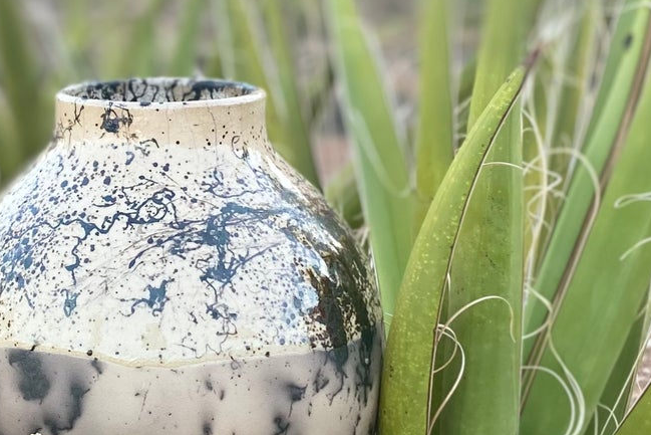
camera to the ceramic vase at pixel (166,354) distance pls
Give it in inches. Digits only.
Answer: 17.0
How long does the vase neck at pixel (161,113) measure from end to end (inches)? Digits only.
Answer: 2.0
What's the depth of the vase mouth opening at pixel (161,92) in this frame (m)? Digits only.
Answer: 0.510
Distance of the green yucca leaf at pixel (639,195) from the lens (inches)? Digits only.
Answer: 19.5
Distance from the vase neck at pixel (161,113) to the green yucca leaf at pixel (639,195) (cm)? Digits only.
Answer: 13.2
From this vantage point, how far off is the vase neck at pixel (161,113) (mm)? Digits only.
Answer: 458
